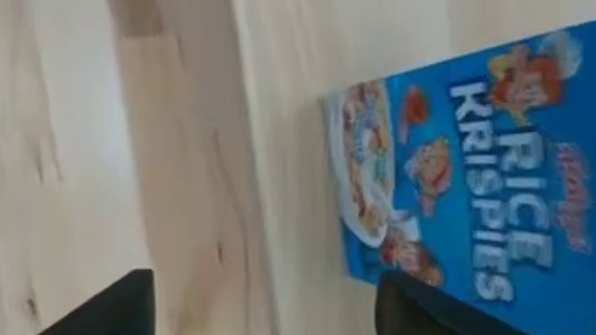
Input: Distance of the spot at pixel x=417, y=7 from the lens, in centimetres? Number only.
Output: 23.2
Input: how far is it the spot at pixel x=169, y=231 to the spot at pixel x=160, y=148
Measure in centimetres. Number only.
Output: 5.2
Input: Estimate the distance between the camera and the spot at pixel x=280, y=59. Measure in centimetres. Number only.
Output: 21.0
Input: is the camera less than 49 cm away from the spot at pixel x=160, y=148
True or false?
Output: true
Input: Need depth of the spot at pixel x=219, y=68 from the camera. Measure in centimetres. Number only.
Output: 35.2
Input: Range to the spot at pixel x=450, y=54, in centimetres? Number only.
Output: 23.9
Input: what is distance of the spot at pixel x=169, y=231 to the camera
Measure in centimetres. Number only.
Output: 34.0
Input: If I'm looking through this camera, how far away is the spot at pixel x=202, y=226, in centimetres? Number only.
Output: 34.8
